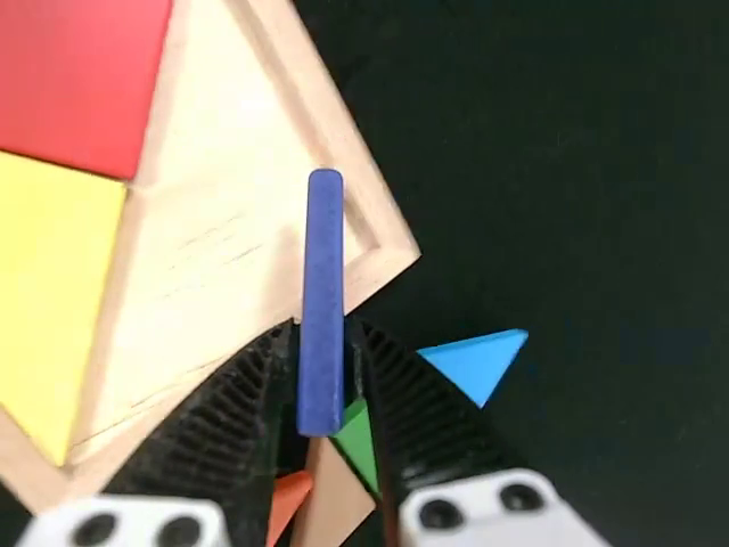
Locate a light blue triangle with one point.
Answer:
(478, 359)

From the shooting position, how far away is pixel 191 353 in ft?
0.476

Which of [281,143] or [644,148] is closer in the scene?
[281,143]

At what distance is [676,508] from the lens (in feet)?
0.846

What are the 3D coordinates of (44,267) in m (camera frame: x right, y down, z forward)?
(-0.077, 0.000, 0.127)

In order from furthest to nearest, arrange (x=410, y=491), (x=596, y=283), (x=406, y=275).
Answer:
1. (x=596, y=283)
2. (x=406, y=275)
3. (x=410, y=491)

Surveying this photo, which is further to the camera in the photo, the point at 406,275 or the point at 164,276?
the point at 406,275

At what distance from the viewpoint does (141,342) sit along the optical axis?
13.9cm

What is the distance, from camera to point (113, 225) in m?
0.133

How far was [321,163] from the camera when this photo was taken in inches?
6.29

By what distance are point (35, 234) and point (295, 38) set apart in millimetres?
88

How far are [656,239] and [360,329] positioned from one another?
0.173 meters

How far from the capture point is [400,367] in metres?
0.113

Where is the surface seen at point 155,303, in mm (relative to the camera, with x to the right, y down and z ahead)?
(-55, 10, 140)

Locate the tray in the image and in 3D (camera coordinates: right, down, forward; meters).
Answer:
(319, 103), at (-0.012, -0.049, 0.157)

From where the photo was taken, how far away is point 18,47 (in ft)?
0.395

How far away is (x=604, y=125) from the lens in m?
0.213

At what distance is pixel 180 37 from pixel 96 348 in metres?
0.085

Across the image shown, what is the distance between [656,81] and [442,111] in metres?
0.113
